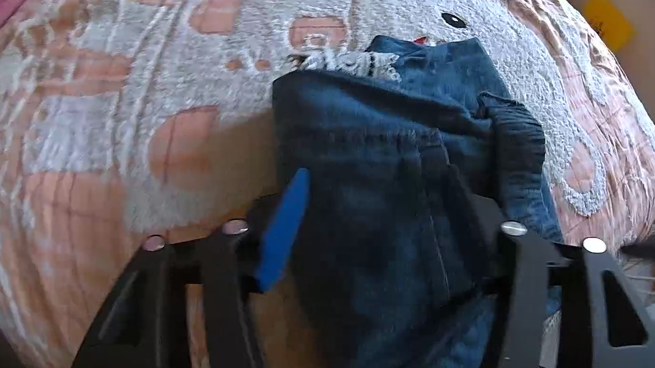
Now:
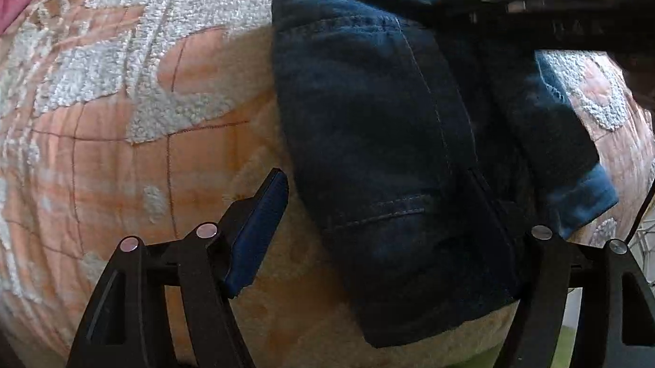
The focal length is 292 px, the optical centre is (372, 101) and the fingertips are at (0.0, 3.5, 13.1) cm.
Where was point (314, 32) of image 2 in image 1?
[323, 150]
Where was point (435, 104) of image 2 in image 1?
[435, 235]
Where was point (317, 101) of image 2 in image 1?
[322, 228]
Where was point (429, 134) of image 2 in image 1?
[429, 264]
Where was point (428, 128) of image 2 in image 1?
[428, 259]
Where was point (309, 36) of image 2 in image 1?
[317, 153]
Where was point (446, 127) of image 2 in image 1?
[446, 259]
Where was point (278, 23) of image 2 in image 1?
[282, 126]
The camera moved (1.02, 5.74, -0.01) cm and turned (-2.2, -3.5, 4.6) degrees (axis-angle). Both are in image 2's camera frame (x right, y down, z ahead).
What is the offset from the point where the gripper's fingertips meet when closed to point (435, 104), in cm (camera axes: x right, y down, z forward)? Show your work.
Match in image 1: (435, 235)
Lens distortion: too large to triangulate
Depth ≈ 12.0 cm
Right of the camera = (x - centre x) · depth / focal length = (435 - 372) · 12.0 / 292 = 2.6 cm
Down from the camera = (y - centre y) · depth / focal length = (104 - 101) · 12.0 / 292 = 0.1 cm
Offset = (right, down, depth) - fingertips = (2.6, 0.1, 12.0) - (0.0, 3.5, 13.1) = (2.6, -3.4, -1.1) cm
Between the fingers? no
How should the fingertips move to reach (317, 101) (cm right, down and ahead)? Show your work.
Match in image 1: (322, 228)
Lens distortion: too large to triangulate
Depth ≈ 12.2 cm
Right of the camera = (x - centre x) · depth / focal length = (317 - 372) · 12.2 / 292 = -2.3 cm
Down from the camera = (y - centre y) · depth / focal length = (101 - 101) · 12.2 / 292 = 0.0 cm
Offset = (right, down, depth) - fingertips = (-2.3, 0.0, 12.2) - (0.0, 3.5, 13.1) = (-2.3, -3.5, -0.9) cm
Between the fingers? no
